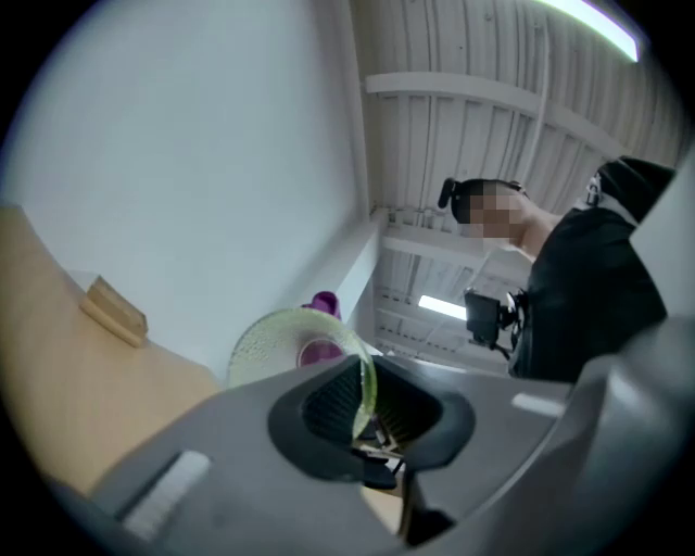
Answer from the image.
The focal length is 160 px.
How far from the camera would you say point (297, 228) is?
Answer:
0.94 m
How far from the camera would you say point (409, 279) is?
Answer:
2.51 m
How far from the camera would you say point (355, 321) is?
Answer:
2.52 m
